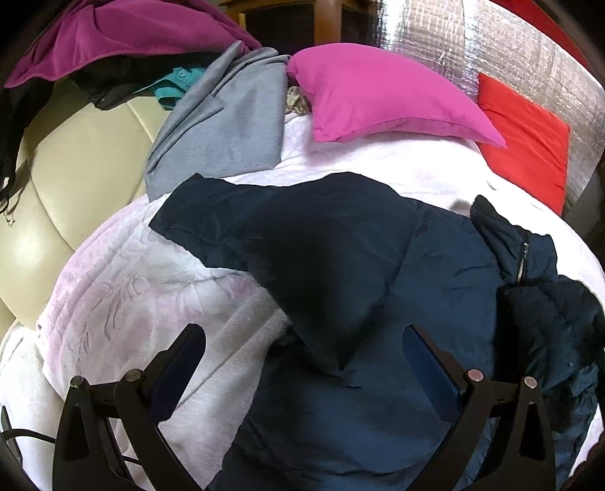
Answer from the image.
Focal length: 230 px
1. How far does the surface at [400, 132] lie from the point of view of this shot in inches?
13.9 in
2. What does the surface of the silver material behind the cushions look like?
It is shiny and crinkled, like foil.
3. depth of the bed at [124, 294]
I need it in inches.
9.8 in
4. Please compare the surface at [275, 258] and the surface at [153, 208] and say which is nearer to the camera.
the surface at [275, 258]
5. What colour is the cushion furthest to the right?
The cushion furthest to the right is red.
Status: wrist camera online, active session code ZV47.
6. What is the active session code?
The code is ZV47.
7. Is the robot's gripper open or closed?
Open
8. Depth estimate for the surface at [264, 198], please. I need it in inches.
10.2 in
